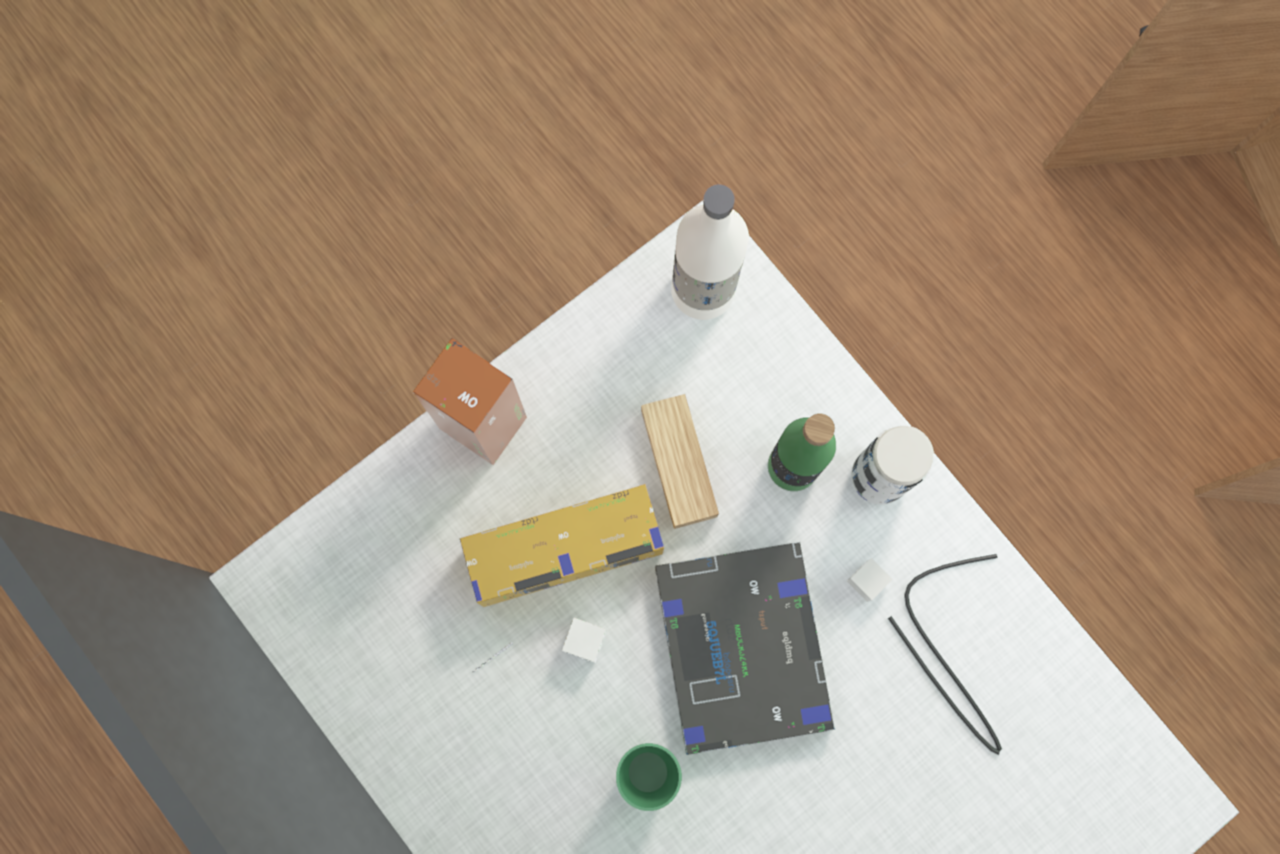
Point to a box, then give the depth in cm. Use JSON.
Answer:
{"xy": [744, 648], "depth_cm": 152.8}

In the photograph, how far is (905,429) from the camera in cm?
145.5

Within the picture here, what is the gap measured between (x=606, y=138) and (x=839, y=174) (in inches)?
17.78

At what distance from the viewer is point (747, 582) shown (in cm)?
154.2

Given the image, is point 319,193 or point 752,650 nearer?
point 752,650

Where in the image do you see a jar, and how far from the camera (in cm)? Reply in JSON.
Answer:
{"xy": [892, 465], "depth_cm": 144.8}

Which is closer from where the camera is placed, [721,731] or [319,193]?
[721,731]

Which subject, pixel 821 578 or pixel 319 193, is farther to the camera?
pixel 319 193

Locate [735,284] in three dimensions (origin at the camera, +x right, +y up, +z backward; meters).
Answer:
(0.106, 0.159, -1.544)

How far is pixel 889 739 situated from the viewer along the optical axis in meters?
1.539

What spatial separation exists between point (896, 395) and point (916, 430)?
1.130 meters

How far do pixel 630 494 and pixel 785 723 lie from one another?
30.2cm

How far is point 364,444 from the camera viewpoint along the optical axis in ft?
8.348

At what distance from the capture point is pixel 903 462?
1.448 metres

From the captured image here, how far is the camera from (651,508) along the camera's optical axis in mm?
1514

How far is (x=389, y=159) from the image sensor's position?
2.650 metres

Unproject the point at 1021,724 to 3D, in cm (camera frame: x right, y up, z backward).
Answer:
(42.5, -33.1, -154.3)

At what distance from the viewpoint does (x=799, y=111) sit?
2.674 meters

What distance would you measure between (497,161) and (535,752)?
1423 millimetres
